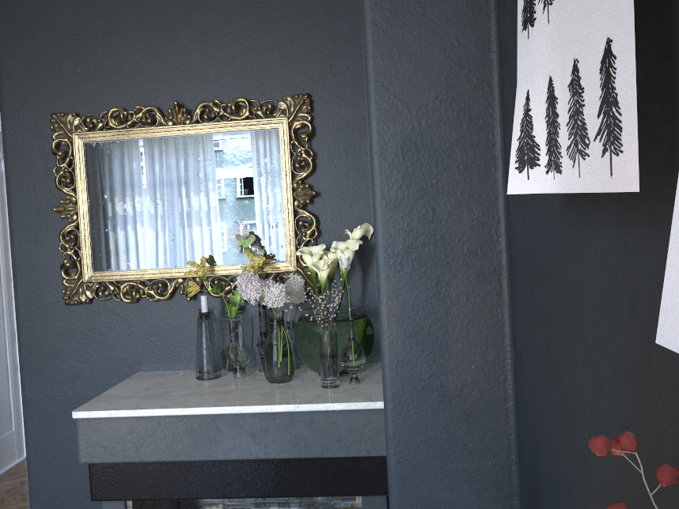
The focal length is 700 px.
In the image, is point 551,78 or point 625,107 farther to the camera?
point 551,78

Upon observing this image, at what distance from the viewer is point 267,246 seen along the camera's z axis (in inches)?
108

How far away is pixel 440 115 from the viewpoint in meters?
1.61

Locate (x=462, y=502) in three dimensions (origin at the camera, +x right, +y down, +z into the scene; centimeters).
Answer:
(29, 58, 164)

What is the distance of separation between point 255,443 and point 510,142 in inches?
48.5

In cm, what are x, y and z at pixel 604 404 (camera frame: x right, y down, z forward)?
(35, 20, 94)

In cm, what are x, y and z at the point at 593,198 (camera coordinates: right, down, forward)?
(34, -7, 94)

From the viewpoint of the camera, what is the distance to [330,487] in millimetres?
2177

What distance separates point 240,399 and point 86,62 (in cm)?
151

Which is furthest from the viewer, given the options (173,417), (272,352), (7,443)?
(7,443)

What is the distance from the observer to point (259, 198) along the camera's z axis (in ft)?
8.94

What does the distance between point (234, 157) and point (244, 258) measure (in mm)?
394

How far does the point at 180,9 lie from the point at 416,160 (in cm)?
157

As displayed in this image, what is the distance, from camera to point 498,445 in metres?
1.63

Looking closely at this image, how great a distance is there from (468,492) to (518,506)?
0.38ft

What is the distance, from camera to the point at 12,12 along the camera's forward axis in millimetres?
2779

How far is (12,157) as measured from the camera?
2804 millimetres

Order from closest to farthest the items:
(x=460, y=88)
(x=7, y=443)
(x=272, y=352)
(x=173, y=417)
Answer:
(x=460, y=88) < (x=173, y=417) < (x=272, y=352) < (x=7, y=443)

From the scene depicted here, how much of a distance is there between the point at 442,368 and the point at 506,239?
1.08ft

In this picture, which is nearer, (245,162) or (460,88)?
(460,88)

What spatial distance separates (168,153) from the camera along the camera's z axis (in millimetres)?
2741

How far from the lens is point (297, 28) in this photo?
271 centimetres

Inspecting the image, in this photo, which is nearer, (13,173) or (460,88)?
(460,88)
